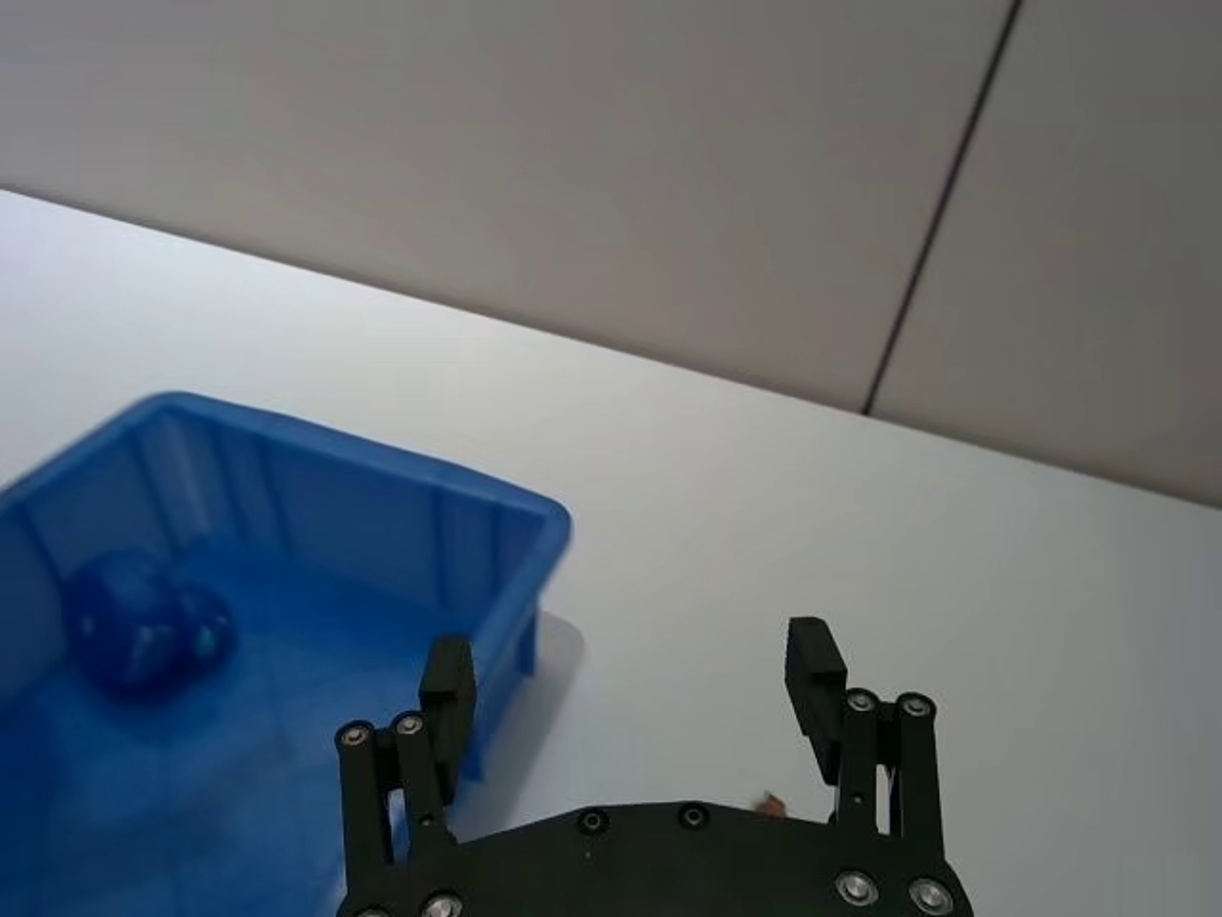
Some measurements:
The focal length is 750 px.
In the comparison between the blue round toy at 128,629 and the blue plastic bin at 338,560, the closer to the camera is the blue round toy.
